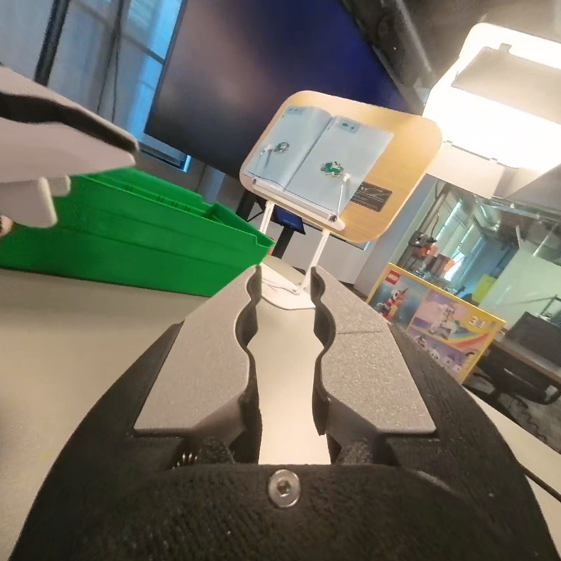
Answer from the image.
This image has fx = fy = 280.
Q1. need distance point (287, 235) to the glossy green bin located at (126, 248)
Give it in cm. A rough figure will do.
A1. 175 cm.

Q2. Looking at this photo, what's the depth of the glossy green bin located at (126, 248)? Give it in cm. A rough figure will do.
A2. 29 cm.

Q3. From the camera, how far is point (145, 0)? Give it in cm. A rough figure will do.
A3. 214 cm.

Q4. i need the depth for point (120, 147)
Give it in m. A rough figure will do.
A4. 0.14 m.

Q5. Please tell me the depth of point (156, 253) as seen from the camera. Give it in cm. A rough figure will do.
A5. 31 cm.

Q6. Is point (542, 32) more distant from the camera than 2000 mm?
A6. Yes.

